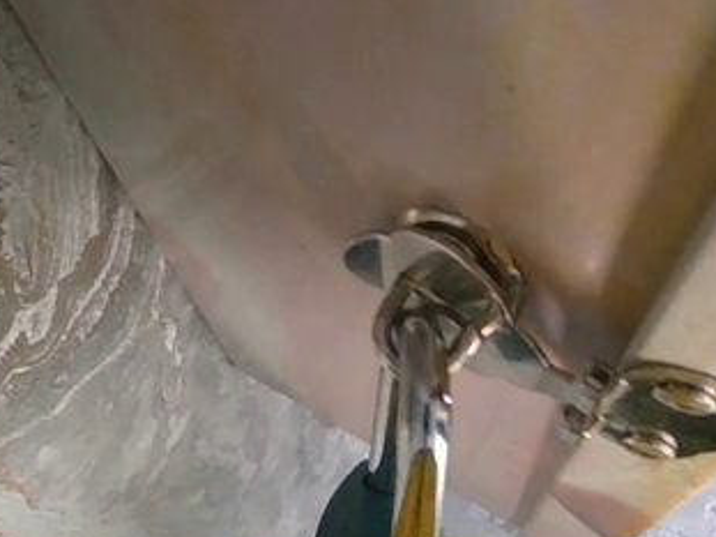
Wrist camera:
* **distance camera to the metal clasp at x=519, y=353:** 80 mm
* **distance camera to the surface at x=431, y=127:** 64 mm
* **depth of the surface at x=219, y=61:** 74 mm
